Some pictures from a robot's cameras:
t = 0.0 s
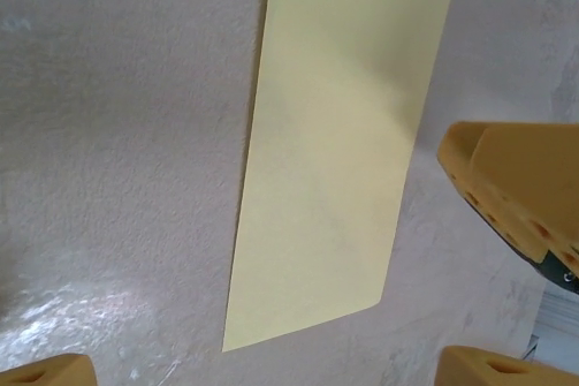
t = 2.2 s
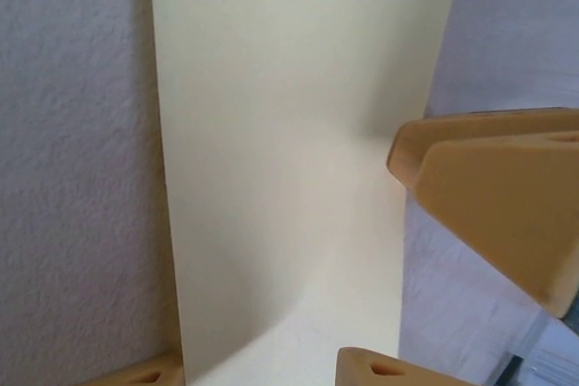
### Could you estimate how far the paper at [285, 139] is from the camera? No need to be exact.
about 4 inches

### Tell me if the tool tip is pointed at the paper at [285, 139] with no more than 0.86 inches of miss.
no

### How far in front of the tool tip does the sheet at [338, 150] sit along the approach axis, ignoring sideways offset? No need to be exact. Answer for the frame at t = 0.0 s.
about 4 inches

